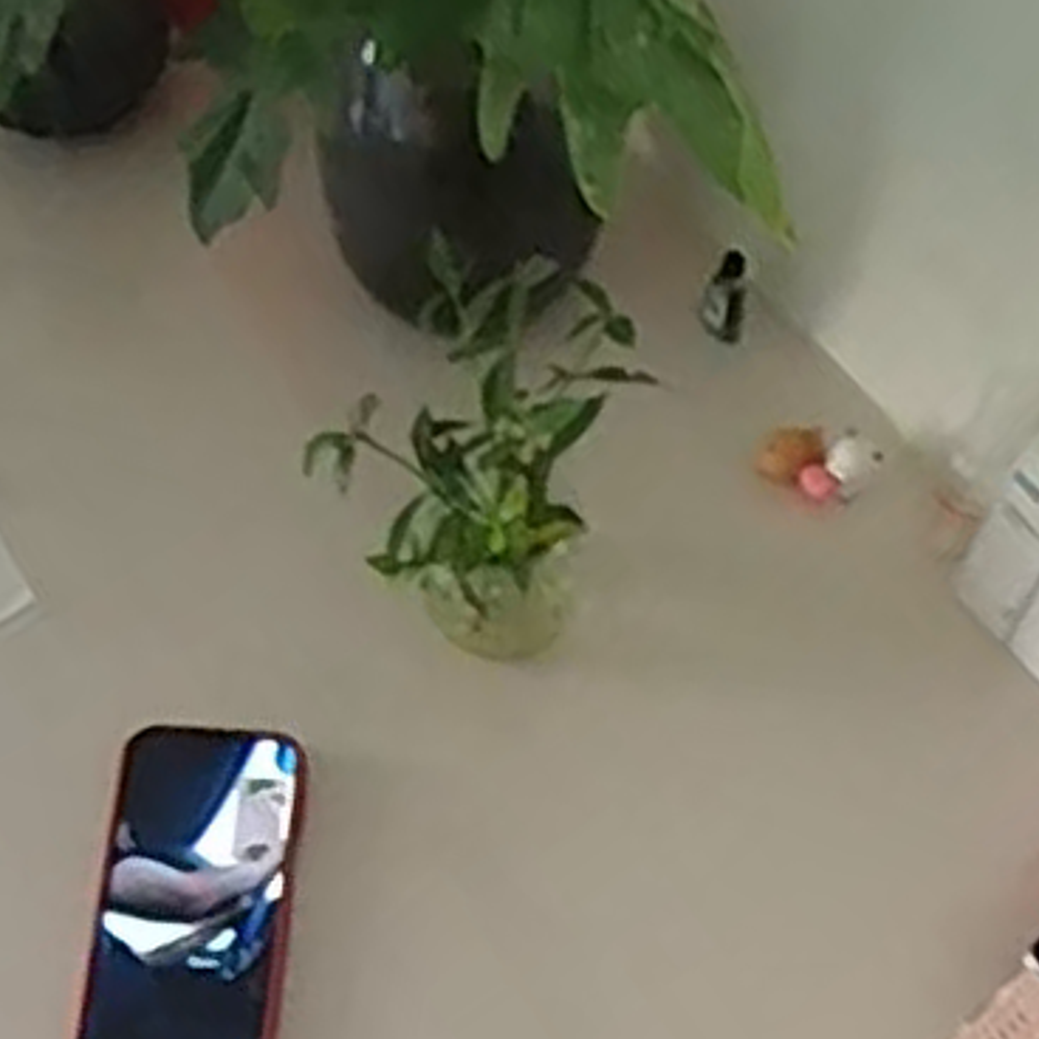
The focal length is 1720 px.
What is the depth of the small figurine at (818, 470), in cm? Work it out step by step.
Opposite edges: (755, 454), (878, 470)
Real size ~ 6.0 cm
Size in pixels = sqrt((878 - 755)**2 + (470 - 454)**2) = 124 px
Depth = focal length * real size / size in pixels = 1720 * 6.0 / 124 = 83.2 cm
